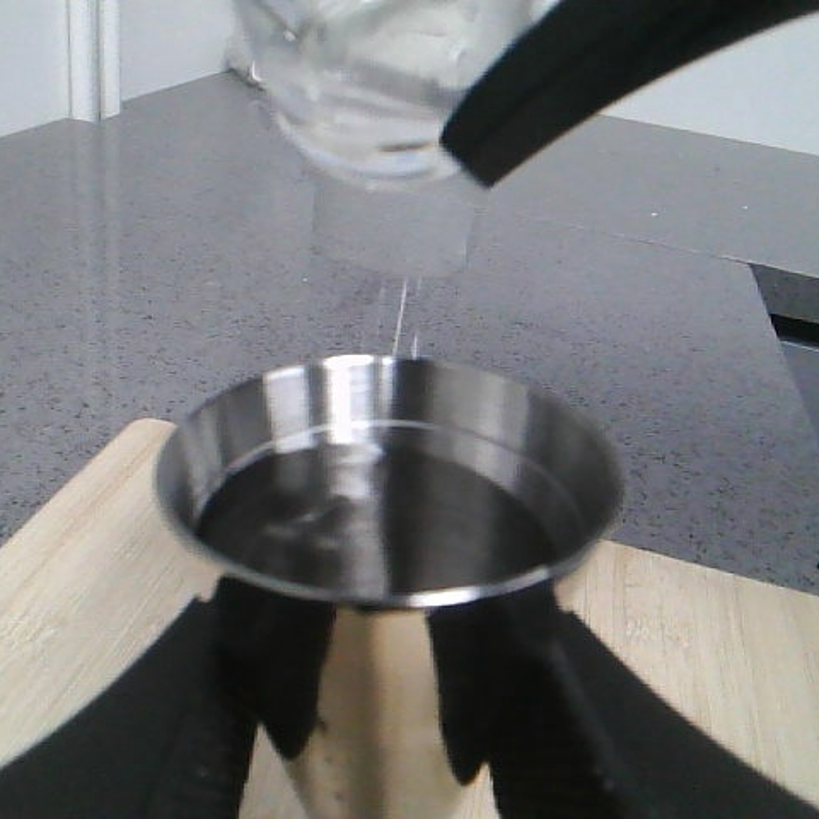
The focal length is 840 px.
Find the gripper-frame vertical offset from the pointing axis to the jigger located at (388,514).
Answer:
Around 0.018 meters up, I think.
